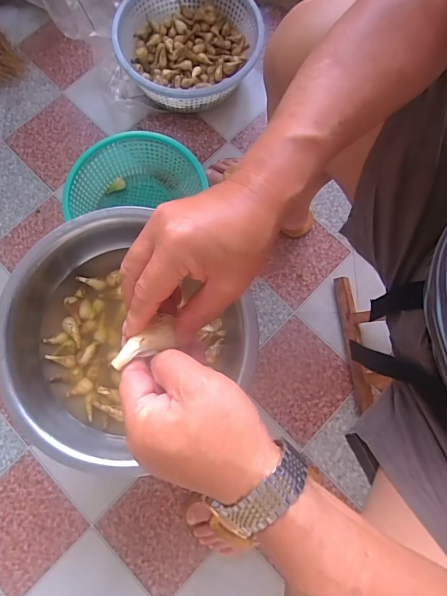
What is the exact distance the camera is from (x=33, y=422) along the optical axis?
1.514 ft

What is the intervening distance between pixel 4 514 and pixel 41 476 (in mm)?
88

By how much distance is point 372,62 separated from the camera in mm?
268

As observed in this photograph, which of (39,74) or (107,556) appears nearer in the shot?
(107,556)

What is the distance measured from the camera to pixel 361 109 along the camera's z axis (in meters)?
0.28

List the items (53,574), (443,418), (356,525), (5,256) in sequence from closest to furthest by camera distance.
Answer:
1. (356,525)
2. (443,418)
3. (53,574)
4. (5,256)

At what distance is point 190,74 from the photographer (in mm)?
819

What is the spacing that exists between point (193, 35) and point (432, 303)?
828mm

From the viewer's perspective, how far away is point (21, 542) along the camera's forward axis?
687mm

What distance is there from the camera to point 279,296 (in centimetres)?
80.6

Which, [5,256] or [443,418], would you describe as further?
[5,256]

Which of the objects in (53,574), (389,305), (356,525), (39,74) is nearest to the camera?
(356,525)

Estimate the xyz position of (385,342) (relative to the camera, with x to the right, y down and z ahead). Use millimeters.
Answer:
(306, 79, 755)

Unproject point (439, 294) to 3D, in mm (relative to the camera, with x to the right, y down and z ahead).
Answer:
(182, -6, 337)

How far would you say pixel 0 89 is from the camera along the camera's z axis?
80.8cm

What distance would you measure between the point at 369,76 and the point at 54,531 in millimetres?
844

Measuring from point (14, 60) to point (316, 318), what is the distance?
92.6cm

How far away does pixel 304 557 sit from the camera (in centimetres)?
22.1

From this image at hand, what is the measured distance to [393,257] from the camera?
0.47 meters

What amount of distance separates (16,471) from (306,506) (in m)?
0.68

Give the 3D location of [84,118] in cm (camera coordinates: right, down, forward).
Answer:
(-33.6, -43.5, 83.3)

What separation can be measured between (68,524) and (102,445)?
12.99 inches
